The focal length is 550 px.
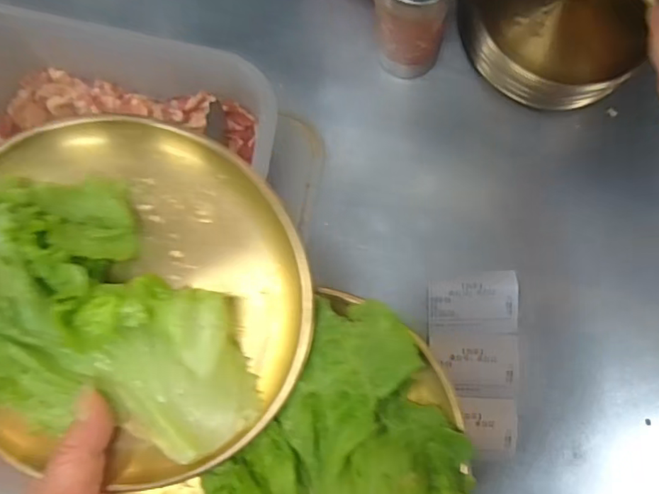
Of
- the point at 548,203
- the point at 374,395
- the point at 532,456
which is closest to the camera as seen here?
the point at 374,395

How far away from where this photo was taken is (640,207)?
0.47 metres

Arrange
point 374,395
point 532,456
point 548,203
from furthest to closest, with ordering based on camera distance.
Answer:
1. point 548,203
2. point 532,456
3. point 374,395

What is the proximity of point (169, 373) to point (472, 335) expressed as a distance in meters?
0.27

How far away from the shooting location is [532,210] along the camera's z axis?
477 millimetres

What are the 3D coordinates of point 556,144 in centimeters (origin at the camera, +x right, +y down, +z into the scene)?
(20.9, -9.3, 49.1)

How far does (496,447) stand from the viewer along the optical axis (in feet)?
1.41

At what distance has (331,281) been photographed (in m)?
0.47

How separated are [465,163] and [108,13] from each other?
0.32m

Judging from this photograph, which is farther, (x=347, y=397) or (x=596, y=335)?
(x=596, y=335)

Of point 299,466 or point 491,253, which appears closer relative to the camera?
point 299,466

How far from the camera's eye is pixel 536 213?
0.48 meters

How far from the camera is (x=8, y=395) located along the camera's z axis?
0.874 ft

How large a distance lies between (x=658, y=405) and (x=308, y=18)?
18.53 inches

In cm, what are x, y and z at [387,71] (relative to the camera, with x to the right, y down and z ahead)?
(5.5, -15.3, 51.0)

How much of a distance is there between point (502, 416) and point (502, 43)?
0.32 metres

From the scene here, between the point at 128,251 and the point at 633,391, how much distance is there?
423mm

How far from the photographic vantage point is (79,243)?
266 millimetres

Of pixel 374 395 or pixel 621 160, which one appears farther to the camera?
pixel 621 160

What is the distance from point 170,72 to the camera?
17.33 inches

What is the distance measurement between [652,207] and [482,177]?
0.16 m

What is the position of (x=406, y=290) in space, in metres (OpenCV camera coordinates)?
(0.067, 0.038, 0.464)

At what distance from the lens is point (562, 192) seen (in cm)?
47.9
